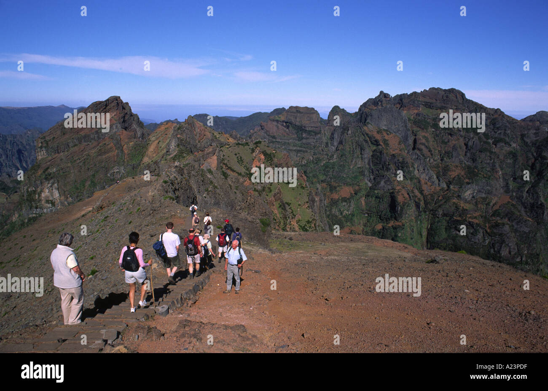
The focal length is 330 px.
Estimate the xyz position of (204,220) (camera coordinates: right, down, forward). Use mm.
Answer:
(-3691, 1327, 17438)

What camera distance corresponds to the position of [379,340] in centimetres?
811

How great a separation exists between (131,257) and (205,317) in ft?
8.64

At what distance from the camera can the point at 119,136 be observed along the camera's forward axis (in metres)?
78.6

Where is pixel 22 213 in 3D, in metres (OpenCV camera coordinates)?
(-47.76, 3.40, 62.50)

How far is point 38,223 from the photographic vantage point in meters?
39.5

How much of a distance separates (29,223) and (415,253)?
56.9 m

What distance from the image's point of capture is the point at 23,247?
3030 cm

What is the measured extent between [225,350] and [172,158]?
45.5 m

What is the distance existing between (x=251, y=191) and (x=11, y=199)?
4997cm

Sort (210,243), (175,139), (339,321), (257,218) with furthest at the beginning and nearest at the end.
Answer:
(175,139)
(257,218)
(210,243)
(339,321)

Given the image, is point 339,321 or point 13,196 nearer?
point 339,321

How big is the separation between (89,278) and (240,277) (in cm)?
823

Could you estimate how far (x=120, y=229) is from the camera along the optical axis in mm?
21812

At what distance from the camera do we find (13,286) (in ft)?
68.8

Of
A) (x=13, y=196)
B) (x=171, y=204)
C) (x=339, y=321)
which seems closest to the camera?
(x=339, y=321)

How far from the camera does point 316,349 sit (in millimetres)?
7508

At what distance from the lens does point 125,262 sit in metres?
8.64

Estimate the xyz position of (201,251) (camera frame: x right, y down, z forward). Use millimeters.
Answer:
(-2831, 2204, 12906)

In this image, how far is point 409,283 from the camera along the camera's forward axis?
13867 millimetres

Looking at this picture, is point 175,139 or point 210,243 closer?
point 210,243

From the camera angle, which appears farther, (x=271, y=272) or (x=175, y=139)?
(x=175, y=139)

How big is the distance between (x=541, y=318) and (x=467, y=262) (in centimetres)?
1025
